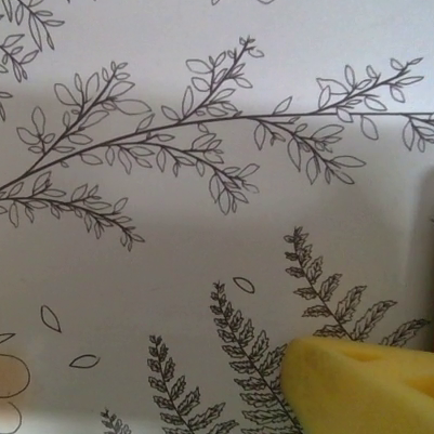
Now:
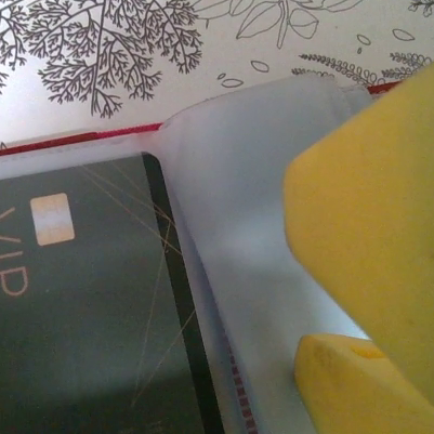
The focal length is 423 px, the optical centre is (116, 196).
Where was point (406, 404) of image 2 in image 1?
on the gripper
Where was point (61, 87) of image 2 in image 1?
out of view
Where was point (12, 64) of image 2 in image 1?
out of view
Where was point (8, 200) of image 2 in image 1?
out of view
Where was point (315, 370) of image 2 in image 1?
on the gripper
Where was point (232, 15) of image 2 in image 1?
out of view
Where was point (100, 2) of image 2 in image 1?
out of view
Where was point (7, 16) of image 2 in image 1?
out of view
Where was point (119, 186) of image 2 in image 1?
out of view
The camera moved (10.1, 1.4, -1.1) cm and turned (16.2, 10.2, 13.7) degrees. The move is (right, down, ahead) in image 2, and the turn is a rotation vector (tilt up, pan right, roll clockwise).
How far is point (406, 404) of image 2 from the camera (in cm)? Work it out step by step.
In image 1: it moves with the camera, so can't triangulate
Estimated depth ≈ 6.5 cm
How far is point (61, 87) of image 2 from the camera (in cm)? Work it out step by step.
In image 1: out of view, so can't triangulate
Estimated depth ≈ 11.3 cm
